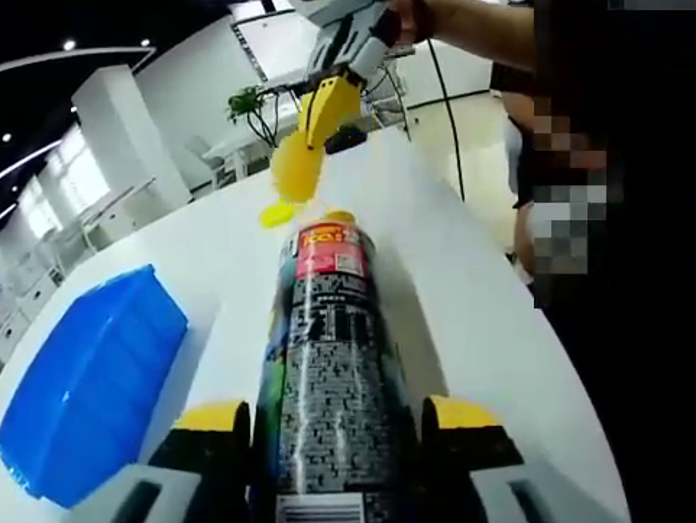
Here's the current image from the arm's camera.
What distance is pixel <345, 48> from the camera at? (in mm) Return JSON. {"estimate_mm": 196}
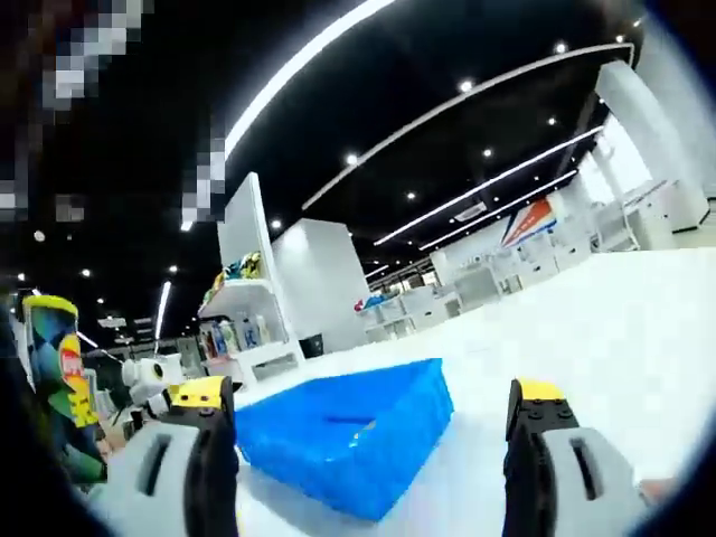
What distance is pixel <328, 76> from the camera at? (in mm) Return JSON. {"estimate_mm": 1634}
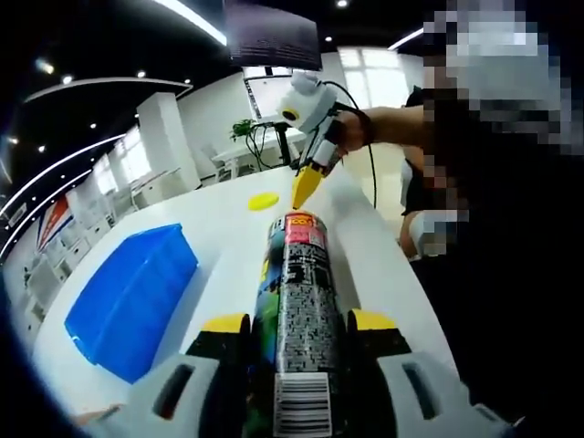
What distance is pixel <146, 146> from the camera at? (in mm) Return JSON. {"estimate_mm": 3186}
